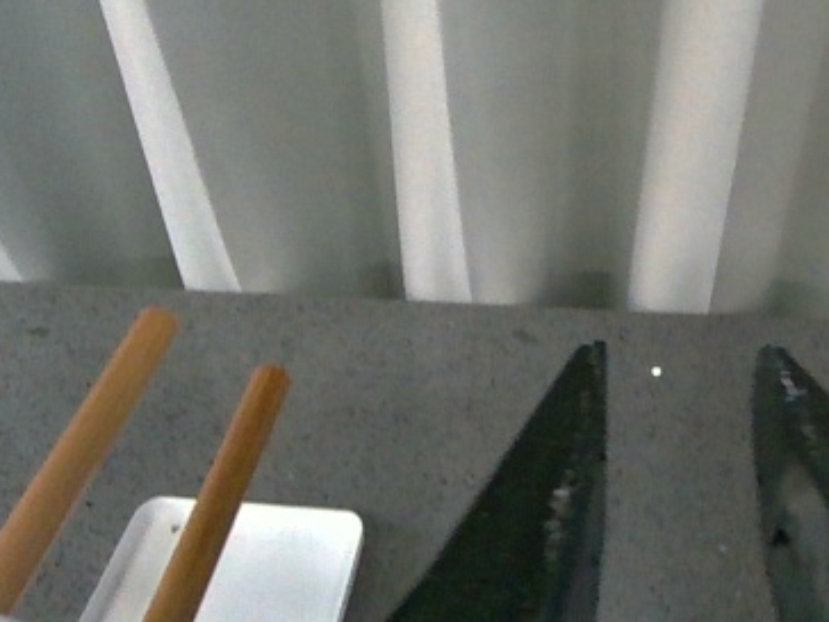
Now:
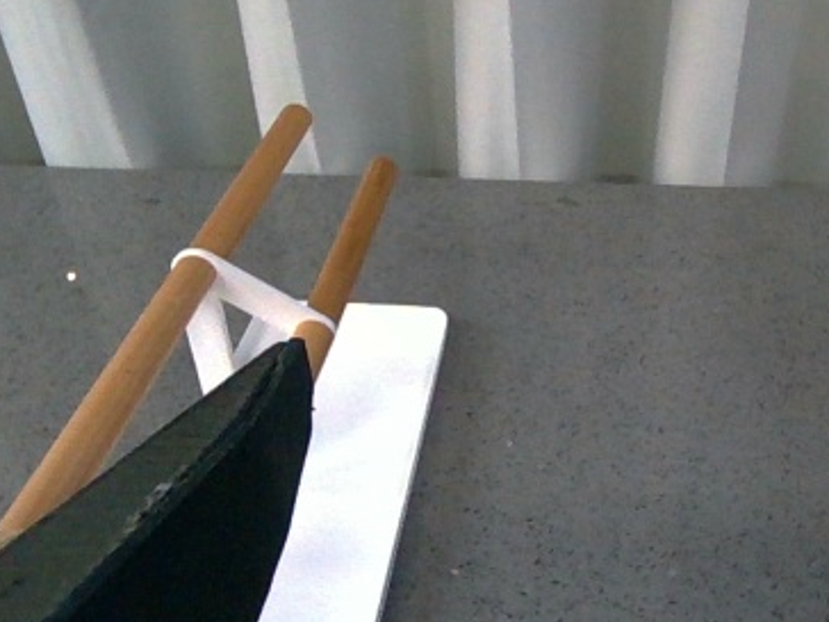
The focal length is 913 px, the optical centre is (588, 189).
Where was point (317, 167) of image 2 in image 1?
[236, 284]
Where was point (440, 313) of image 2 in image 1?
[354, 518]
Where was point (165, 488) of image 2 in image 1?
on the gripper
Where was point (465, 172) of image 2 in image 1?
[410, 291]
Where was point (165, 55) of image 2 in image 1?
[56, 156]
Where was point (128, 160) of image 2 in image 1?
[17, 273]
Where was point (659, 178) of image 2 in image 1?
[634, 302]
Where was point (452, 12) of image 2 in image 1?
[387, 120]
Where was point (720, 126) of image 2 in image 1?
[705, 252]
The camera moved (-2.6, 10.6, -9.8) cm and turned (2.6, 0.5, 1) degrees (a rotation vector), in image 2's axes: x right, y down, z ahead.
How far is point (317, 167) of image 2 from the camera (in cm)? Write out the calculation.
Match in image 1: (236, 284)
Lens distortion: small
Without the rotation = (236, 284) rotated by (-2.6, -0.5, -1) degrees = (227, 333)
Disparity in y = 333 - 167 = 166 px
Pixels from centre = 333 - 189 = 144 px
Depth = (focal length * move down - pixels from centre * move ahead) / disparity = (913 * 10.6 - 144 * (-9.8)) / 166 = (9677.8 - (-1411.2)) / 166 = 11089 / 166 = 66.8 cm
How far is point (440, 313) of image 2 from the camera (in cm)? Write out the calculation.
Match in image 1: (354, 518)
Lens distortion: small
Without the rotation = (354, 518) rotated by (-2.6, -0.5, -1) degrees = (348, 571)
Disparity in y = 571 - 313 = 258 px
Pixels from centre = 571 - 189 = 382 px
Depth = (focal length * move down - pixels from centre * move ahead) / disparity = (913 * 10.6 - 382 * (-9.8)) / 258 = (9677.8 - (-3743.6)) / 258 = 13421.4 / 258 = 52.0 cm
